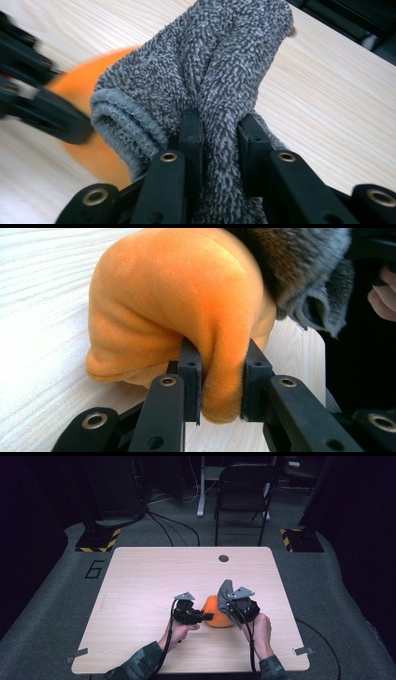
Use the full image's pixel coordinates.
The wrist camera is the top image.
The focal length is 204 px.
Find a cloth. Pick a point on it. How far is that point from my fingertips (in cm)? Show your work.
Where the fingertips would meet: pixel (213, 123), depth ~ 11.2 cm
Cloth: pixel (205, 70), depth ~ 9.8 cm
Ahead = object depth - fingertip depth = 9.8 - 11.2 = -1.4 cm
Right of the fingertips ~ -0.5 cm
Down from the fingertips ~ -2.6 cm
Distance = sqrt(ahead**2 + right**2 + down**2) = sqrt((-1.4)**2 + (-0.5)**2 + (-2.6)**2) = 3.0 cm
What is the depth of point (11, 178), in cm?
17.6
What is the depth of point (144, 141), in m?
0.090
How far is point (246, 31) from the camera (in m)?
0.097
